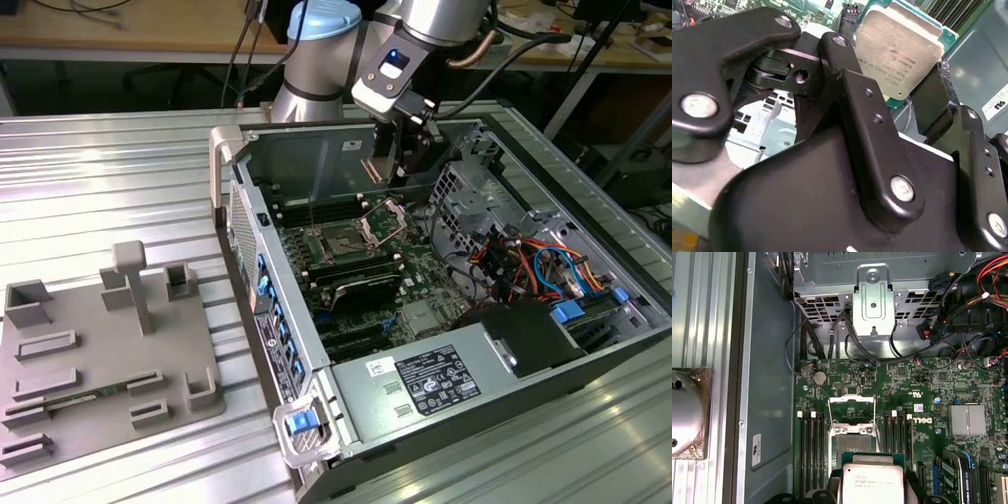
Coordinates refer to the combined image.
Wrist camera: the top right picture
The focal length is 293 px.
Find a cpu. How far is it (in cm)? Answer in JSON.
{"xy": [897, 53], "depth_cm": 14.4}
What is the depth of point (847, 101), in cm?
8.6
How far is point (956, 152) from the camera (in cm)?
10.7
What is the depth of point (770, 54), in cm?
10.1
